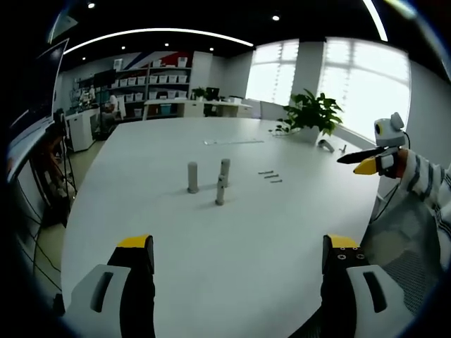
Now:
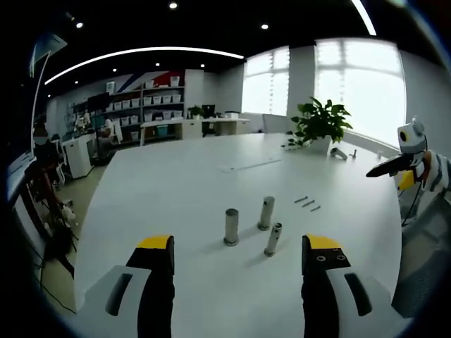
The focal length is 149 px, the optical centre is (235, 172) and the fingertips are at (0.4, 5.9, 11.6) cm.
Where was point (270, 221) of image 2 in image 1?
[227, 180]
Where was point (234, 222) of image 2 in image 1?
[194, 174]
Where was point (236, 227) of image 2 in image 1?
[196, 180]
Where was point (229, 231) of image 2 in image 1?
[191, 183]
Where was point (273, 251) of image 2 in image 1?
[221, 202]
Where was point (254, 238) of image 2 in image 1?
[211, 190]
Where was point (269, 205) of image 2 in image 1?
[226, 164]
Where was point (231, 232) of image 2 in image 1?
[193, 184]
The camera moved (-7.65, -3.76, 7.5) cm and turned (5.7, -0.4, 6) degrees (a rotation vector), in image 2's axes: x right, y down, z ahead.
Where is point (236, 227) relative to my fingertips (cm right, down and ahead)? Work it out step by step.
Same point in image 1: (196, 180)
Lens distortion: small
With the camera's turn undone = (196, 180) rotated by (-5.7, 0.4, -6) degrees = (198, 199)
Disparity in x = 198 − 236 = -38 px
Pixels from centre = 198 − 235 = -37 px
Depth = (focal length × move right − pixels from centre × move ahead) / disparity = (149 × (-7.65) − (-37) × 7.5) / (-38) = (-1139.85 − (-277.5)) / (-38) = -862.35 / (-38) = 22.7 cm
Right of the camera ≈ 0.2 cm
Down from the camera ≈ 8.9 cm
Offset = (right, down, depth) − fingertips = (0.2, 8.9, 22.7) − (0.4, 5.9, 11.6) = (-0.2, 3.0, 11.1) cm
Between the fingers? no
